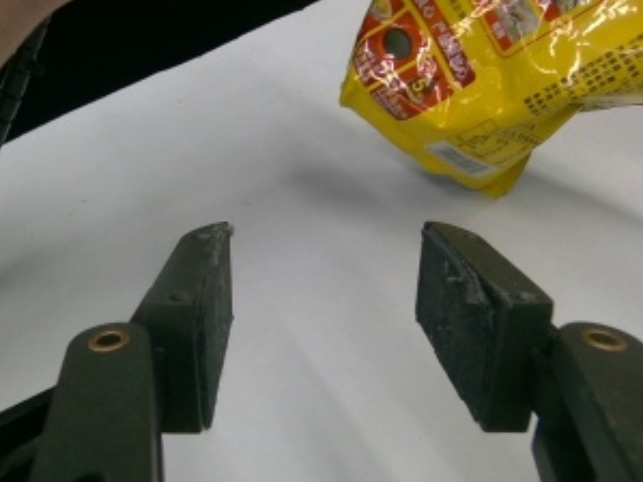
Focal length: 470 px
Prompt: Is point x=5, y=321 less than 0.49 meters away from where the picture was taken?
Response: Yes.

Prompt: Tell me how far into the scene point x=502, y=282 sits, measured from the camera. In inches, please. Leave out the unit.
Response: 3.1

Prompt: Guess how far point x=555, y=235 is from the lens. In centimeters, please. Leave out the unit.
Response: 20.9

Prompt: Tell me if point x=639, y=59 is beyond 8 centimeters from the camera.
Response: Yes.

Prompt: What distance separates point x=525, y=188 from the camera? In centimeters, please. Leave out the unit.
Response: 23.0

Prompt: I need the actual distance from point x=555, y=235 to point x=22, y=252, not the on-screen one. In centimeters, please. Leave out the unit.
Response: 27.0

